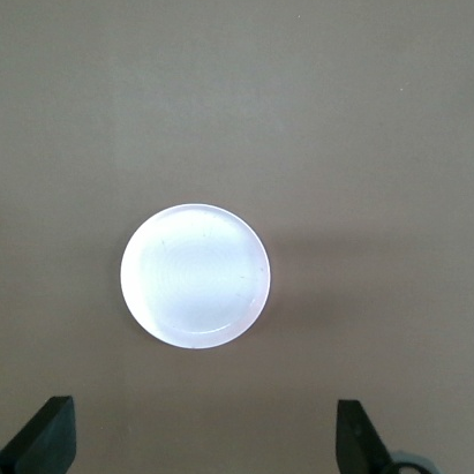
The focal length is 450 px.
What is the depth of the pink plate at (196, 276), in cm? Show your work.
True size ≈ 18.6 cm
Edges: (120, 276), (270, 276)
Size in pixels = 270 - 120 = 150 px
Depth = focal length · true size / size in pixels = 450 · 18.6 / 150 = 55.8 cm
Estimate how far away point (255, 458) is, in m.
0.617
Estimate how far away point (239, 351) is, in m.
0.590
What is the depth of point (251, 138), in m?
0.545
